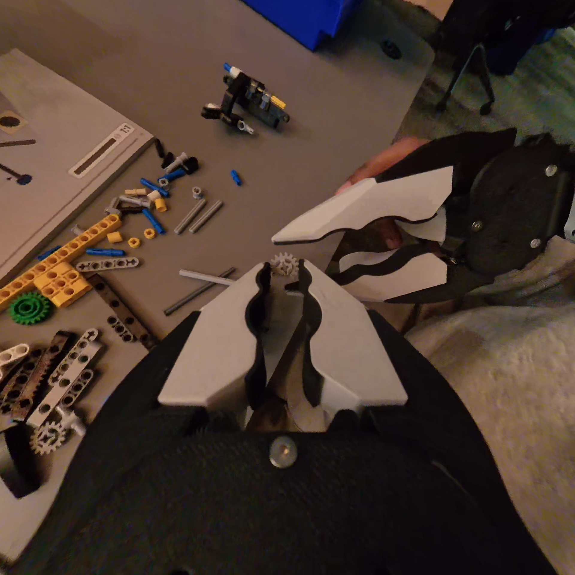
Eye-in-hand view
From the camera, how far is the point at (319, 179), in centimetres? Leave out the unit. 25.7
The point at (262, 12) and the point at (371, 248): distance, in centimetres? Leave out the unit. 31.9
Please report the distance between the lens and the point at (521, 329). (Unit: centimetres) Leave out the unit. 19.0
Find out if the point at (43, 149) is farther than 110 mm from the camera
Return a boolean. True
